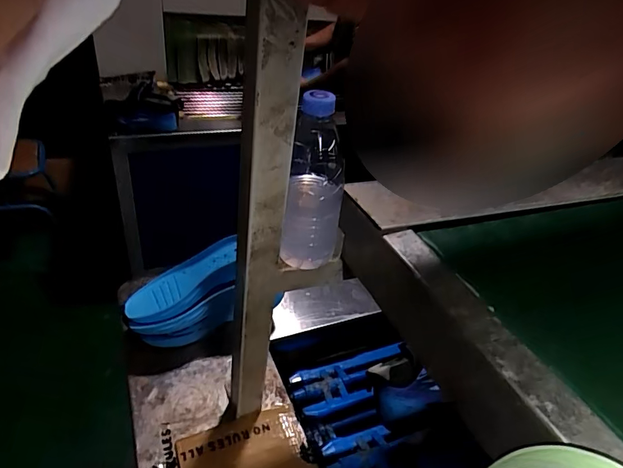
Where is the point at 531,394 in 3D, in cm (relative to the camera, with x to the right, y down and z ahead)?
(15.5, 11.3, 30.3)

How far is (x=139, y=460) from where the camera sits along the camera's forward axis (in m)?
0.59

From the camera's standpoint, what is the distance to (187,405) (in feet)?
2.17

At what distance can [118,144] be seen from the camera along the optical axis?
4.661 feet

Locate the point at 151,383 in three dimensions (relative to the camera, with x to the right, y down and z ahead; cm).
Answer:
(-25.6, 23.9, 68.5)

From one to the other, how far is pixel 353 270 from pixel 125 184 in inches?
51.98

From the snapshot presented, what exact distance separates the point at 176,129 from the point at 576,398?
130.3cm

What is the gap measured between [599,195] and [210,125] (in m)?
1.17

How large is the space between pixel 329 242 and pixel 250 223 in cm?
9.7

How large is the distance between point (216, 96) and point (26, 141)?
30.06 inches

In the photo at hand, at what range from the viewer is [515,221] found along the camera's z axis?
0.49 metres

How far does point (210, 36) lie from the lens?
66.76 inches

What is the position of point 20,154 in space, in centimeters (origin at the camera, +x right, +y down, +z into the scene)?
(-114.7, -31.1, 168.6)

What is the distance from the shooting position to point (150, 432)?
2.038ft

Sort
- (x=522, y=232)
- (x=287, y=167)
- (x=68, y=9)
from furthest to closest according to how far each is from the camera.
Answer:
(x=522, y=232) → (x=287, y=167) → (x=68, y=9)

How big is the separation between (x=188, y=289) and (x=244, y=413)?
0.736 ft

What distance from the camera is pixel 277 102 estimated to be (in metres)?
0.37

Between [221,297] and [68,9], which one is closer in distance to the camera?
[68,9]

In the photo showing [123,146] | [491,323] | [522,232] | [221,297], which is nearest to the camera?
[491,323]

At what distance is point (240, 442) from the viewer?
24.33 inches

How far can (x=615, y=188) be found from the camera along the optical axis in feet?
1.96

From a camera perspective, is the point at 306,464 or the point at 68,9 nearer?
the point at 68,9

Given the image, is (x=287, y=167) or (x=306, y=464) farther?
(x=306, y=464)
